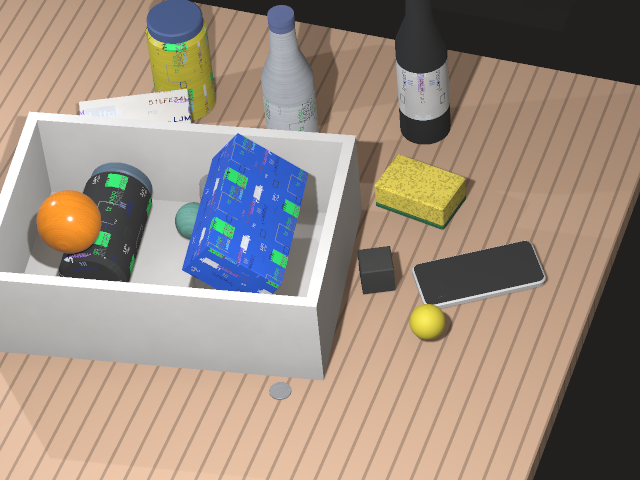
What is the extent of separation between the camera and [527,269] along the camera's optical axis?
3.00 metres

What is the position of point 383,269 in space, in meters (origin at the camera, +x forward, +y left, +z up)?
(2.981, -0.071, -0.033)

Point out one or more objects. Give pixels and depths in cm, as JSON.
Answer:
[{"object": "ball", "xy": [427, 321], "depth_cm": 292.6}, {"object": "coin", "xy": [280, 390], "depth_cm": 291.6}]

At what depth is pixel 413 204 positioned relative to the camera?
306.1 cm

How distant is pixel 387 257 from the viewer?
9.818 feet

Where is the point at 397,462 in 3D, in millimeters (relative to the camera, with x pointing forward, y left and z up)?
(2839, -82, -235)

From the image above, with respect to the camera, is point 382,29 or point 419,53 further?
point 382,29

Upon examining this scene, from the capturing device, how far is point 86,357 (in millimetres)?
2966

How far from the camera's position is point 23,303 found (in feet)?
9.57

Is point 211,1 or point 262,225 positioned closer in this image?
point 262,225

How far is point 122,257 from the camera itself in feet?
9.79

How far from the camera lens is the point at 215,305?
2863 mm

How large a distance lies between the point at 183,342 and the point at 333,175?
0.28 m

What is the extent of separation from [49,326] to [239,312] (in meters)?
0.22

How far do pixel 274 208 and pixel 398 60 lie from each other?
264mm

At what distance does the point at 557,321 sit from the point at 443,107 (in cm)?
32.2

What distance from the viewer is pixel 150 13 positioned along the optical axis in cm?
314.2

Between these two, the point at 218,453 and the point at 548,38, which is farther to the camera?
the point at 548,38
